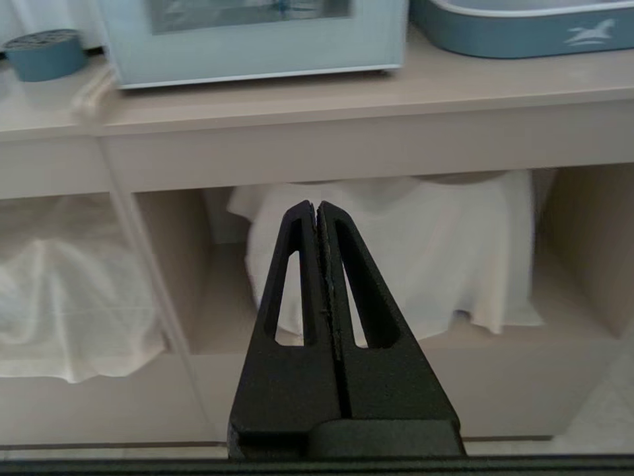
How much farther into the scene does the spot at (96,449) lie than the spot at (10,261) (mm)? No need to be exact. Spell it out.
Two hundred seventy millimetres.
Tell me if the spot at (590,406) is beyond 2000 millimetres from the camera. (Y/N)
N.
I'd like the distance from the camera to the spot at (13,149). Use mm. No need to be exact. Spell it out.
Five hundred twenty-six millimetres.
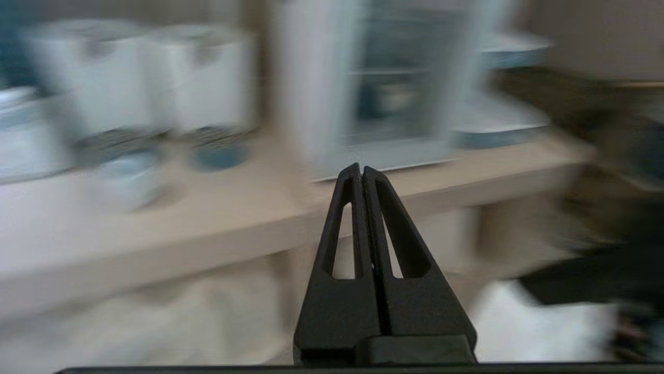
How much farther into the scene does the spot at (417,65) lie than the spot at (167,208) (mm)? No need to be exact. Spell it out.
One hundred ninety-seven millimetres.
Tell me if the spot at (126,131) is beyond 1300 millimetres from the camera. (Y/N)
N.
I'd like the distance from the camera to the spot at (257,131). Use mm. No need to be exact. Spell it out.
Eight hundred ninety-seven millimetres.
